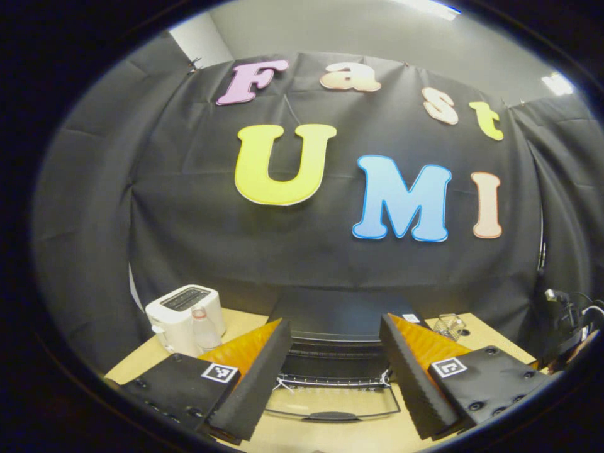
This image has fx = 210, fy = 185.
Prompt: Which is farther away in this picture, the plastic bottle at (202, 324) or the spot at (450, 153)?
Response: spot at (450, 153)

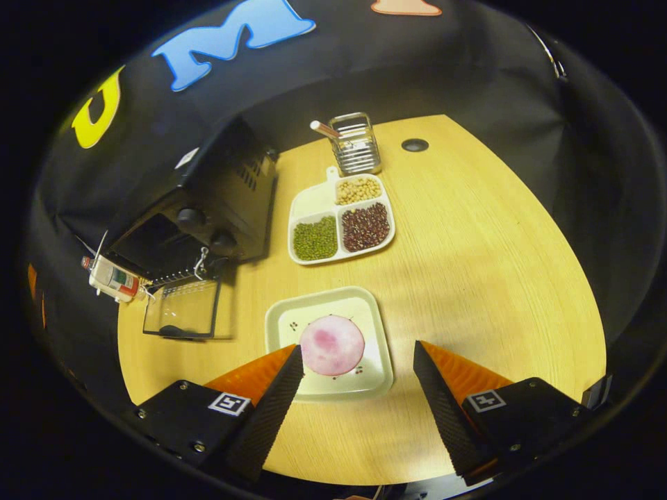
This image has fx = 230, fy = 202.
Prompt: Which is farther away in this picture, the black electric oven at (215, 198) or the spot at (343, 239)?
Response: spot at (343, 239)

